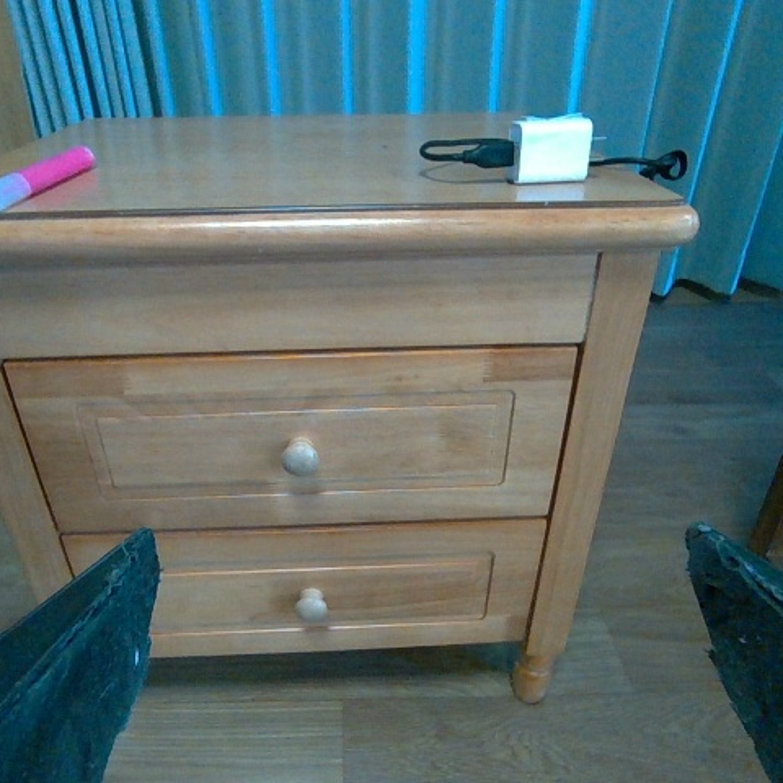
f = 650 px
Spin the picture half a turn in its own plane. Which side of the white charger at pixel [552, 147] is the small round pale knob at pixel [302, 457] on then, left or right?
right
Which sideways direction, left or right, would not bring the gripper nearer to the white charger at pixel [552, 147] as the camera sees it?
left
